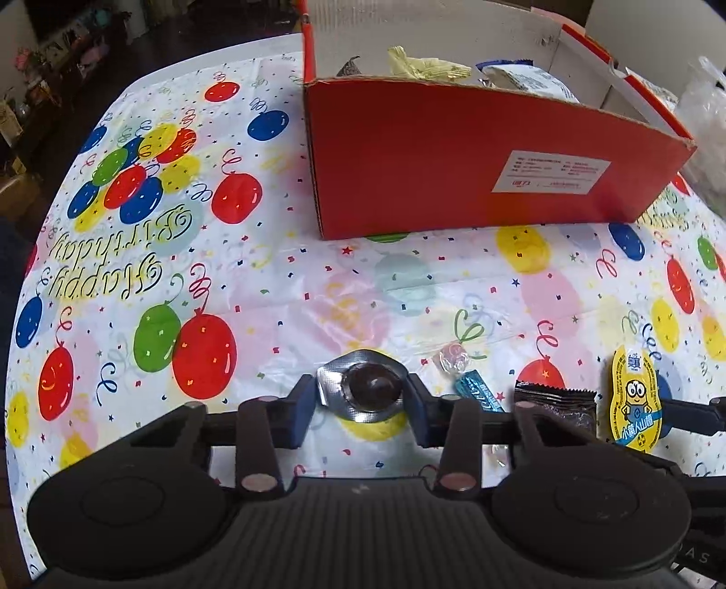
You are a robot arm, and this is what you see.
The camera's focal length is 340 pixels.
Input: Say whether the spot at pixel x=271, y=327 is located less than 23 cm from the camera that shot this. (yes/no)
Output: Yes
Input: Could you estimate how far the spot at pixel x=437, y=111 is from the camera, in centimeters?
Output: Close to 12.6 cm.
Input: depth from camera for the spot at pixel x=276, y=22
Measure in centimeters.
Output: 189.1 cm or so.
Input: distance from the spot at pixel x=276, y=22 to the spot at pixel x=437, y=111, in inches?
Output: Roughly 110.1 in.
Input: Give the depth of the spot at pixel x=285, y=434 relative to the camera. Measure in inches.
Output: About 4.0 in from the camera.
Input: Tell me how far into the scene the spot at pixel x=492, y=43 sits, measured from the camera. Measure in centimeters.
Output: Somewhere near 25.9 cm.
